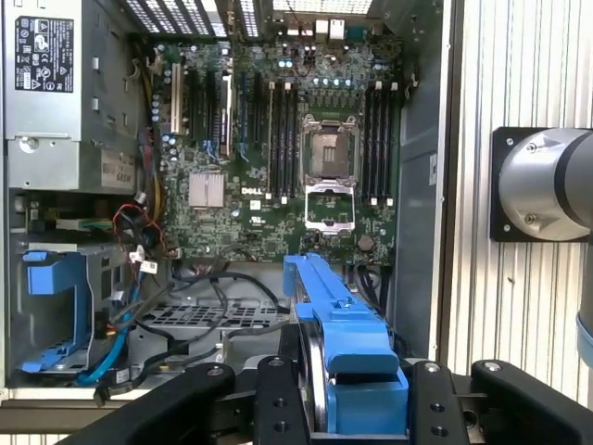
### Is the distance from the camera to the motherboard @ [269, 139] smaller than the distance from the camera to pixel [526, 395]?
No

### Looking at this photo, what's the depth of pixel [378, 64]? (in cm)
~47.6 cm

### checking depth order, pixel [231, 184] or pixel [132, 323] nearer the camera?
Pixel [132, 323]

### Depth to pixel [296, 53], please. (in cm)
~46.6 cm

